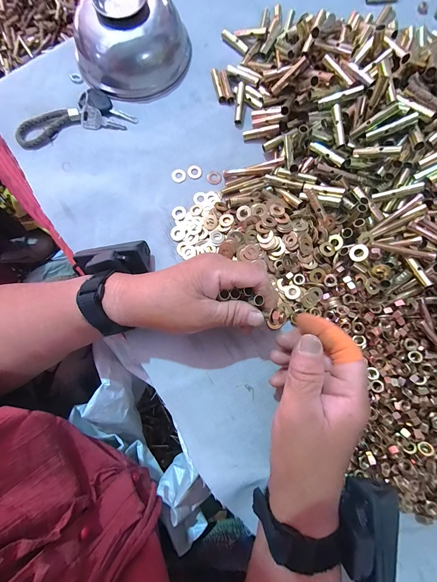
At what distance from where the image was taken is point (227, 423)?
0.255 m

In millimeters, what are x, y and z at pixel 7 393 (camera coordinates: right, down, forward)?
(-233, 114, 285)

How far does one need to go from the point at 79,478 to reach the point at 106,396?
0.276 ft

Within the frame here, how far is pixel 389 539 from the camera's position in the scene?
17.1 centimetres

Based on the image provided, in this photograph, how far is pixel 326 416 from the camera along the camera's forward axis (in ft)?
0.562

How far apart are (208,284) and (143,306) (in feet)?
0.181

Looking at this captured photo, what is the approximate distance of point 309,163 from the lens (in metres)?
0.300

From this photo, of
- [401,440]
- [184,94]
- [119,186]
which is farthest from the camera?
[184,94]

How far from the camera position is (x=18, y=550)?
175mm

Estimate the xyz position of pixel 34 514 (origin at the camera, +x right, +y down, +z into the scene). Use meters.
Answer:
(-0.142, 0.173, 0.195)

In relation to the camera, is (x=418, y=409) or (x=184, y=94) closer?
(x=418, y=409)

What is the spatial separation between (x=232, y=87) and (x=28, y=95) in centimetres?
24.7

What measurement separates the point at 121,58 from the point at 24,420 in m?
0.400

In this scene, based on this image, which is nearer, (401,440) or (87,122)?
(401,440)

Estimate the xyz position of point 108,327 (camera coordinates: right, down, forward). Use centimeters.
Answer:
(-9.6, 3.2, 22.6)

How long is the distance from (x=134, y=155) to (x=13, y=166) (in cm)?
14.4

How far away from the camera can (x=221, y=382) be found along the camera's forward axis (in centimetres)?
26.3

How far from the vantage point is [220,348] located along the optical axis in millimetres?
274

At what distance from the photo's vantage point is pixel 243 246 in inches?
11.23

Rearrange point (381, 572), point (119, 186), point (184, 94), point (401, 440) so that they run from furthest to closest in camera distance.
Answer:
1. point (184, 94)
2. point (119, 186)
3. point (401, 440)
4. point (381, 572)

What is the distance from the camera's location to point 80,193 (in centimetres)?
29.8

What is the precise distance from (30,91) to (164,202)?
0.213 metres

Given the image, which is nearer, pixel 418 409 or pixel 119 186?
pixel 418 409
